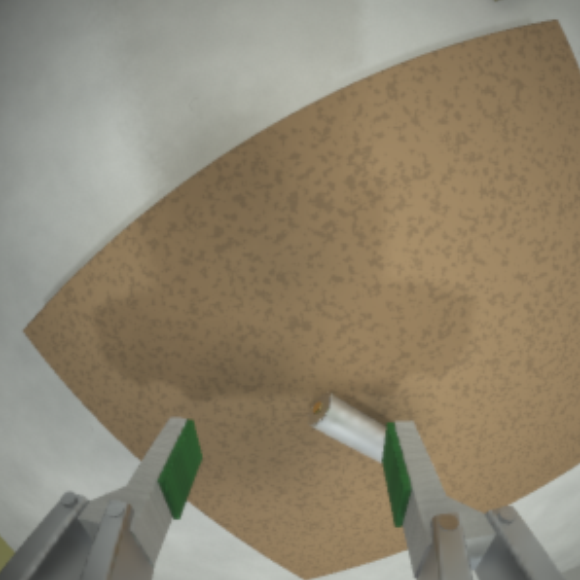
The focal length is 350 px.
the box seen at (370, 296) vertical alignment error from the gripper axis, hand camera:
Up 1.6in.
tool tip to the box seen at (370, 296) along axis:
1.0in.
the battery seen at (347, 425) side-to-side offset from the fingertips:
Right 0.8in.
